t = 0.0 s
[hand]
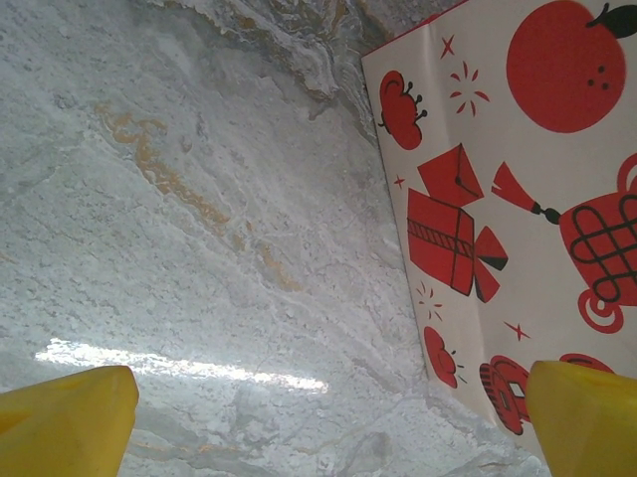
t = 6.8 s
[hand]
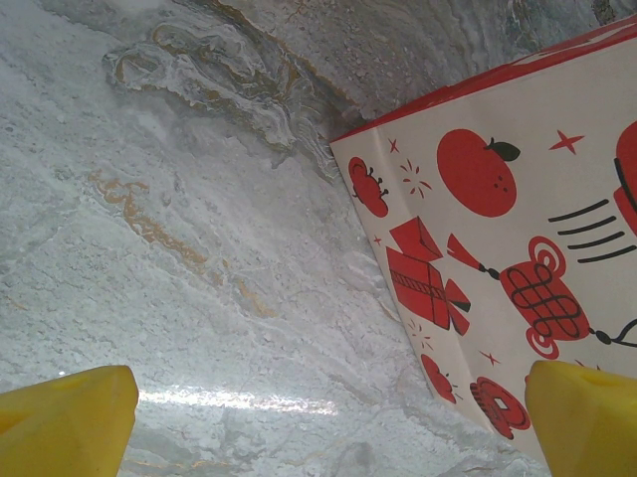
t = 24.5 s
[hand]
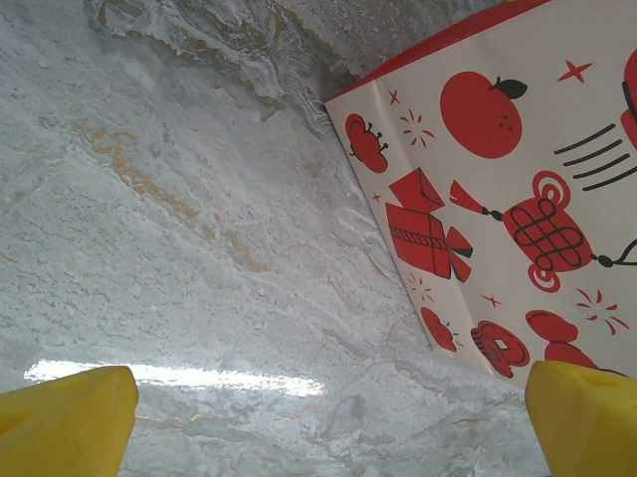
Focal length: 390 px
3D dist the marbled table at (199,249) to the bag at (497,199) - 6.1 in
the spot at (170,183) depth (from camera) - 8.2 in
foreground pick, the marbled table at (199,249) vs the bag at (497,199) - the bag
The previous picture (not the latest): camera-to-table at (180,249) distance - 8.3 in
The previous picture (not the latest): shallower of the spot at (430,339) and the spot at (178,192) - the spot at (178,192)
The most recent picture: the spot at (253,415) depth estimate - 9.6 in
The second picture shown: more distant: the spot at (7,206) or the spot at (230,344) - the spot at (230,344)
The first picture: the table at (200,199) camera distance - 7.1 in
